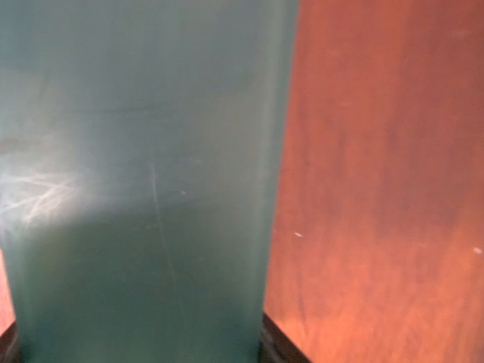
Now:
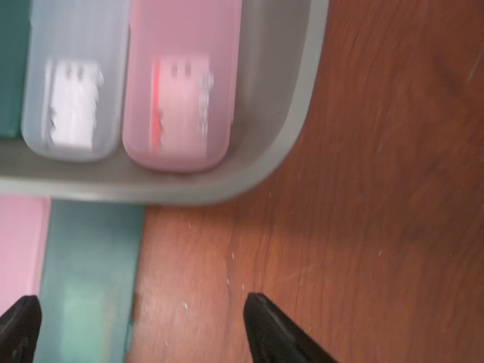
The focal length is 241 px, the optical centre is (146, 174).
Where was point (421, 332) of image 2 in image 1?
[425, 57]
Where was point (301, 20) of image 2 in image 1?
out of view
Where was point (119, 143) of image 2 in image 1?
out of view
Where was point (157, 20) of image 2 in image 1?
out of view
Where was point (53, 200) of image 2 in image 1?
out of view
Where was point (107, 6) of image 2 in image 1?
out of view
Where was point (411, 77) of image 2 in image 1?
out of view
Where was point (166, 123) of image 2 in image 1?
out of view
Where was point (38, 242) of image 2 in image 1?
out of view
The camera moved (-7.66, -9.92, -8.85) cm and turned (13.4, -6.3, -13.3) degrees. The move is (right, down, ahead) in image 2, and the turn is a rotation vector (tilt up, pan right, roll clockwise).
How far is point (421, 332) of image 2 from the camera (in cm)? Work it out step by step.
In image 1: (425, 57)
Lens distortion: small, but non-square pixels can throw off triangulation
Depth by eye ≈ 17.1 cm
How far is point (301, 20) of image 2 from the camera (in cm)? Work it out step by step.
In image 1: out of view, so can't triangulate
Depth by eye ≈ 12.4 cm
